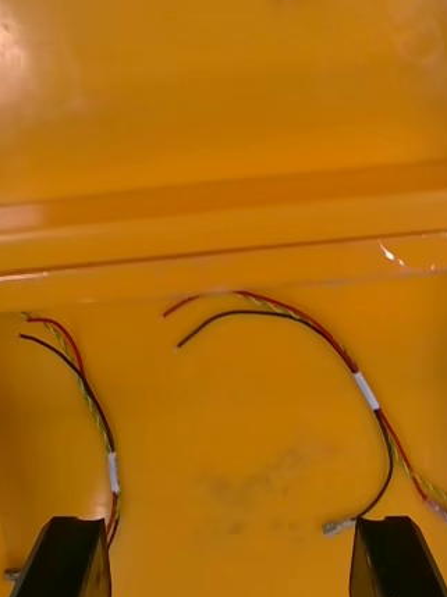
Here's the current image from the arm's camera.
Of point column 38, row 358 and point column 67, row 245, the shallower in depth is point column 67, row 245.
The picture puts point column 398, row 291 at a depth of 27.5 cm.
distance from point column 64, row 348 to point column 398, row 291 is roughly 17.5 cm
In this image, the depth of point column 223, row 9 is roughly 23.8 cm.
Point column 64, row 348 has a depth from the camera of 29.2 cm.
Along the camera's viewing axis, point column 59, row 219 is 22.9 cm out.
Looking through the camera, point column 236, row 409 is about 29.9 cm away.
